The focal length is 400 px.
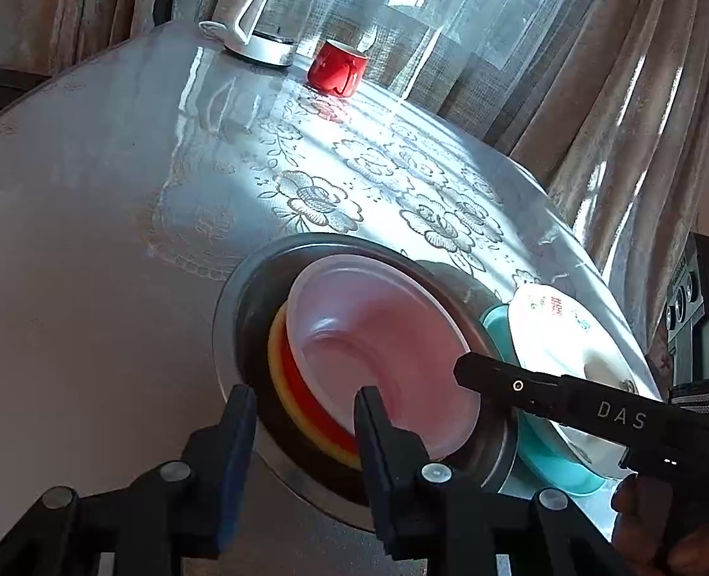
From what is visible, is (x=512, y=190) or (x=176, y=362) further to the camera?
(x=512, y=190)

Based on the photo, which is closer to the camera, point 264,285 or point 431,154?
point 264,285

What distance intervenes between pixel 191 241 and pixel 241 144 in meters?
0.170

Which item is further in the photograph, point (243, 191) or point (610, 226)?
point (610, 226)

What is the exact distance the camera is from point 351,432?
0.146m

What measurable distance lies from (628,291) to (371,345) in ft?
4.870

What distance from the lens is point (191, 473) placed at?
7.5cm

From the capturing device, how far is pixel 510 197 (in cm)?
72.0

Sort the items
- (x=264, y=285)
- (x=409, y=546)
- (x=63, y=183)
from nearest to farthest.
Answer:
(x=409, y=546) < (x=264, y=285) < (x=63, y=183)

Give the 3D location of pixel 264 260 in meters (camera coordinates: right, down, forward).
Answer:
(-0.046, -0.014, 0.201)

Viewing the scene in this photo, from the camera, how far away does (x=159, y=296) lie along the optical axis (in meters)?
0.216

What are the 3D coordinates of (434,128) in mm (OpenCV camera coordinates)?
(180, -344, 800)

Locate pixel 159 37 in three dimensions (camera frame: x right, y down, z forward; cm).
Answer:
(-32.9, -45.3, 53.8)

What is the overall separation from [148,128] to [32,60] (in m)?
1.225

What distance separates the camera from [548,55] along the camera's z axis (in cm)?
100.0

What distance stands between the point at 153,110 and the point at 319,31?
865 millimetres

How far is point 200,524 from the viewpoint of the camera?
0.210ft

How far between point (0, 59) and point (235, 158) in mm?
1434

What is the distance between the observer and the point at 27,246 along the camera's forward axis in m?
0.186

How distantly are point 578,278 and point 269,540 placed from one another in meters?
0.650

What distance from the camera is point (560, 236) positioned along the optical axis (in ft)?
2.426

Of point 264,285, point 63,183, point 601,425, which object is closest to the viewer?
point 601,425

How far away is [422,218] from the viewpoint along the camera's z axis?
45.4cm
